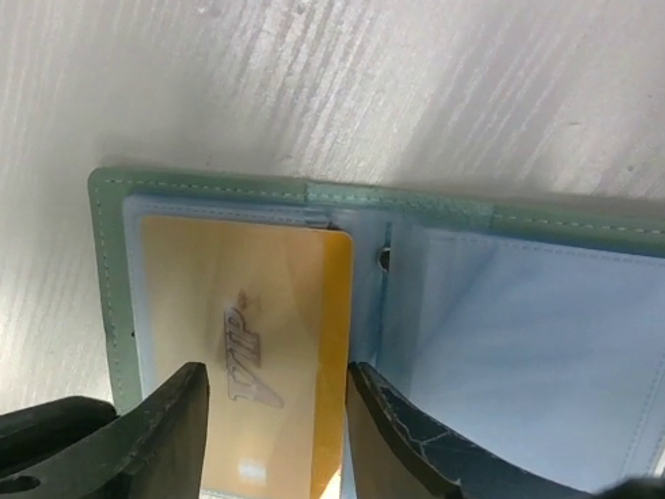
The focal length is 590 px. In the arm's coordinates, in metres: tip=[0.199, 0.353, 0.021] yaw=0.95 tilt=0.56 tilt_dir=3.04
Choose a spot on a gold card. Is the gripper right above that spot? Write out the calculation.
Gold card: at (249, 281)
Spot straight below the gripper: (274, 373)
Gap right in the image: about -0.007 m
Gap up in the image: about 0.025 m
Image right, in the arm's axes = (cos(yaw), sin(yaw)) = (cos(0.95), sin(0.95)) = (0.582, 0.813)
Image up, in the arm's axes = (-sin(yaw), cos(yaw)) = (-0.813, 0.582)
Move = gap right * image right + gap up * image up = -0.007 * (0.582, 0.813) + 0.025 * (-0.813, 0.582) = (-0.024, 0.009) m
Goal = tip + move = (0.199, 0.353) + (-0.024, 0.009) = (0.175, 0.362) m
Distance to move = sqrt((-0.024)^2 + 0.009^2) = 0.026 m
Lined up (within 0.02 m)? 0.026 >= 0.02, so no
